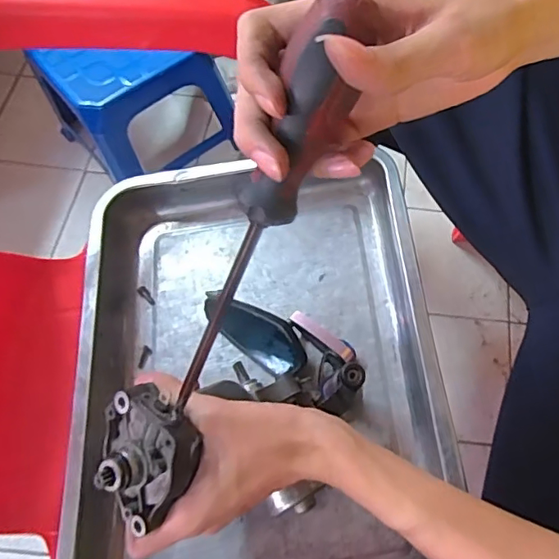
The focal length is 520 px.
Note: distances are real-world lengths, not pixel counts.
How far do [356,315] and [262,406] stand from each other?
17.1 centimetres

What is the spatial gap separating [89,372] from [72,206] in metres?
0.64

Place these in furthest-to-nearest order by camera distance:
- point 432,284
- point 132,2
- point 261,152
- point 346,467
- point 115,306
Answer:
point 432,284, point 115,306, point 132,2, point 346,467, point 261,152

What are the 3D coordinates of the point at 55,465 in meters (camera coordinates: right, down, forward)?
(-0.185, 0.156, 0.516)

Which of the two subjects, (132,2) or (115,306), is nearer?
(132,2)

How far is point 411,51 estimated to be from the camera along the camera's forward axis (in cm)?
17.6

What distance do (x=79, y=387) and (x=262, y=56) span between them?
349 millimetres

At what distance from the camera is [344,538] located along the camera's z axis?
0.43m

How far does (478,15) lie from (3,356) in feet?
1.58

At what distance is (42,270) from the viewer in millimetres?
540

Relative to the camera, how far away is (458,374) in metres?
0.86

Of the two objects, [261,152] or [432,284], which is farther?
[432,284]

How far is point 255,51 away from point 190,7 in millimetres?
250

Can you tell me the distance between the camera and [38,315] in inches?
21.21

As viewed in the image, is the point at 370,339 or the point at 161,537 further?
the point at 370,339

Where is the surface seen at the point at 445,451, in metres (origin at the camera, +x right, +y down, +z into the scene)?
(0.126, 0.125, 0.389)

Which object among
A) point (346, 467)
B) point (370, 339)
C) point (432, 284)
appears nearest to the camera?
point (346, 467)

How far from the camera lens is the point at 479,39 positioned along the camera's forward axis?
0.603 ft

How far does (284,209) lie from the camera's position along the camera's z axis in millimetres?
225

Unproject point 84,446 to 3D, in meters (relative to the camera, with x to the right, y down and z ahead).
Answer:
(-0.142, 0.123, 0.451)

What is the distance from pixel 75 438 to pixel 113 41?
12.26 inches

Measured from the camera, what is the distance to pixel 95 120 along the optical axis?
0.81 m

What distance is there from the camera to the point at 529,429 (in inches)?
14.25
